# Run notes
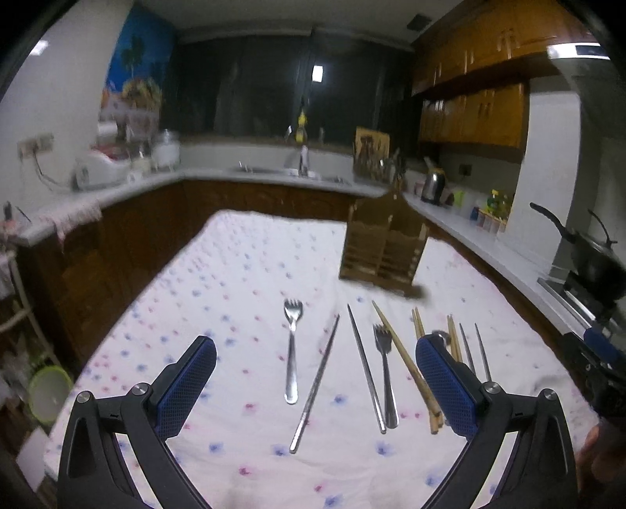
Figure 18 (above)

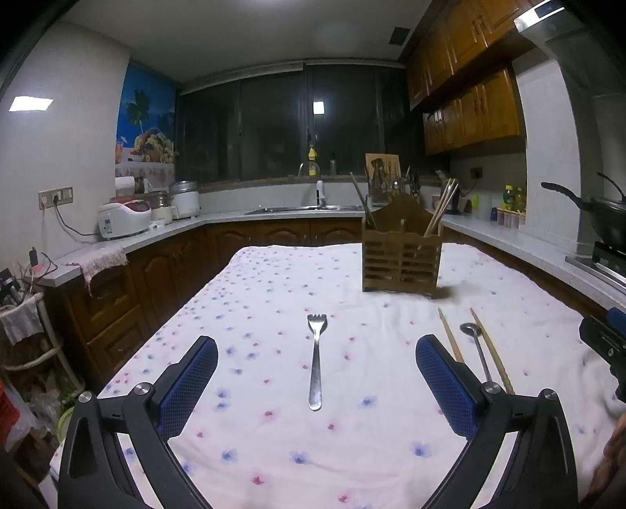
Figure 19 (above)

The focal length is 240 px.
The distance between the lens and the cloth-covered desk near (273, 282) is 49 cm.
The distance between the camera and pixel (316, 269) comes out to 56 cm.
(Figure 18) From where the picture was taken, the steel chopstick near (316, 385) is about 25 cm away.
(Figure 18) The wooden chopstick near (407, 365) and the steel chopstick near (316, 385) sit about 13 cm from each other.
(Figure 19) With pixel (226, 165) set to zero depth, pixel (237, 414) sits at -187 cm.
